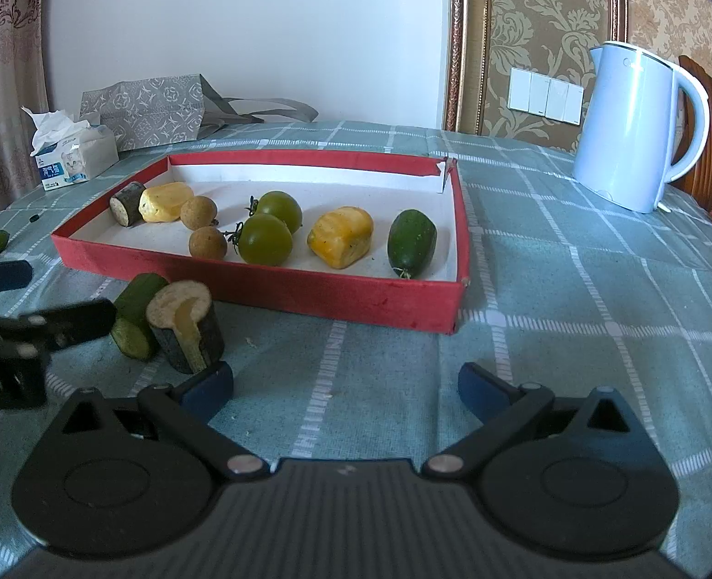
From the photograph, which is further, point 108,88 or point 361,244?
point 108,88

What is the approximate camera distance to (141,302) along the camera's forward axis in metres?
0.15

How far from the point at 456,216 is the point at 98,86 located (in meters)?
1.12

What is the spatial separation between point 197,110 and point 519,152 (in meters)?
0.53

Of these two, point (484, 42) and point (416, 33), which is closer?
point (484, 42)

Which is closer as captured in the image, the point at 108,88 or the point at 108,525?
the point at 108,525

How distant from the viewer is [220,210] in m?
0.29

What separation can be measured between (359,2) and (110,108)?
1.827 ft

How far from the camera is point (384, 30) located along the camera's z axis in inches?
23.31

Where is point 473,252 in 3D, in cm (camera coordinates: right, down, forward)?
(8.8, -2.7, 24.6)

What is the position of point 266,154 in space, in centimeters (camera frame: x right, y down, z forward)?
(-9.2, -13.9, 32.6)

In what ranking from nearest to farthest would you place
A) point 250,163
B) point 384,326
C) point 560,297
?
point 384,326 < point 560,297 < point 250,163

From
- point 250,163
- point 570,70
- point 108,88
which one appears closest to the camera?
point 250,163

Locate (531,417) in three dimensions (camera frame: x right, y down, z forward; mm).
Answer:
(43, 31, 71)

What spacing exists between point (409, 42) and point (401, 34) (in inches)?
1.07

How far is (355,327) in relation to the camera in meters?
0.18

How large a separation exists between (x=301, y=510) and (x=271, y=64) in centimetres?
85.4

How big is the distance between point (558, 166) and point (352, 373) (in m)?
0.50

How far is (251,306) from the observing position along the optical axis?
19.4 cm

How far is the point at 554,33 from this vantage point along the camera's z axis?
45.9cm

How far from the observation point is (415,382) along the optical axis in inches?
6.18

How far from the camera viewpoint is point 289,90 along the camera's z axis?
69.9 centimetres

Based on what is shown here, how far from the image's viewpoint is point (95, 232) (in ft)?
0.82
